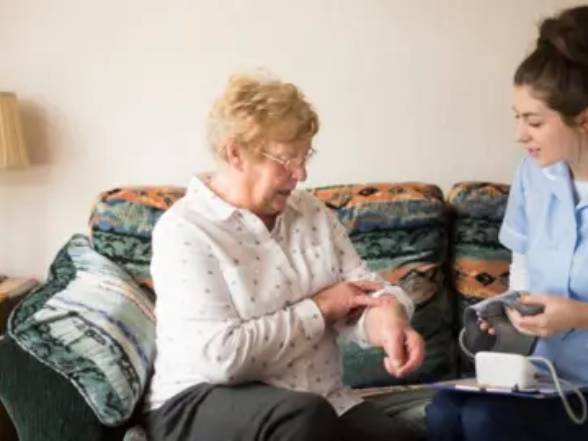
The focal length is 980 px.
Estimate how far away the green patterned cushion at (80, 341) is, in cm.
199.9
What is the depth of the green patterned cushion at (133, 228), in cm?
248.2
